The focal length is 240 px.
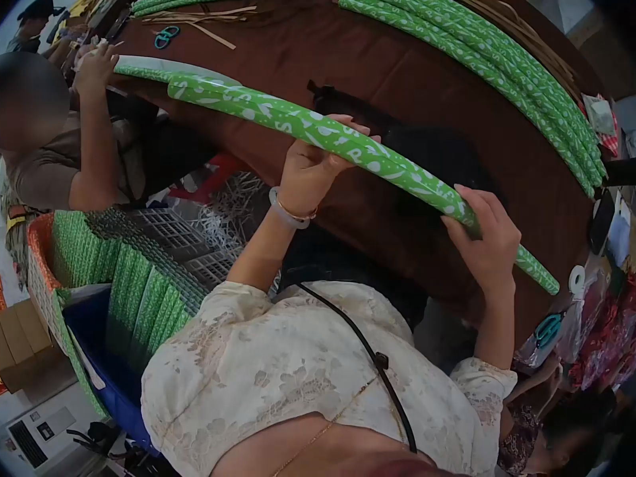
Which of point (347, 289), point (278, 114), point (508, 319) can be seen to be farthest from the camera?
point (347, 289)

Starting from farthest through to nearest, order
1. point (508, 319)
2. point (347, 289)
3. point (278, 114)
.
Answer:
1. point (347, 289)
2. point (508, 319)
3. point (278, 114)

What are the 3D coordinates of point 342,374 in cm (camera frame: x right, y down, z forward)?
(2.4, 12.5, 19.8)

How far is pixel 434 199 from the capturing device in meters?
0.226

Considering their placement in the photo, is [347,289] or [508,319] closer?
[508,319]

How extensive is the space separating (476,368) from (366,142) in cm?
38.2

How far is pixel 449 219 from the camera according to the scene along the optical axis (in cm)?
24.4

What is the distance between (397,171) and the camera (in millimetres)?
211

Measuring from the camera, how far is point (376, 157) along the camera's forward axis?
20.4 centimetres

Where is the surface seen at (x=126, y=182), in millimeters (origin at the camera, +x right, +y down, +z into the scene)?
(-613, -186, 591)

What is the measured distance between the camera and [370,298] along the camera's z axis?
361 millimetres

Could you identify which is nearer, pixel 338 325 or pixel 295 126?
pixel 295 126

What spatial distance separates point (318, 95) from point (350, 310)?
1.181 ft

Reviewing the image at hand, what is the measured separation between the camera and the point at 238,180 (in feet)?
4.120

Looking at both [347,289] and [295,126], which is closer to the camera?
[295,126]

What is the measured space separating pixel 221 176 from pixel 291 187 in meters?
1.123

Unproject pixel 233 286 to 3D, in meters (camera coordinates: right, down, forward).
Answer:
(-0.124, 0.071, 0.339)

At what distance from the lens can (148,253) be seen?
2.676 ft

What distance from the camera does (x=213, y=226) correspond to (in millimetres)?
1278

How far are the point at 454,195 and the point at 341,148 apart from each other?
0.130 meters

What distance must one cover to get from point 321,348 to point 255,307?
12.3 centimetres

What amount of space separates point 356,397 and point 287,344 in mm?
81

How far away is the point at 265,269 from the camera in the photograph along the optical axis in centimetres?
34.1
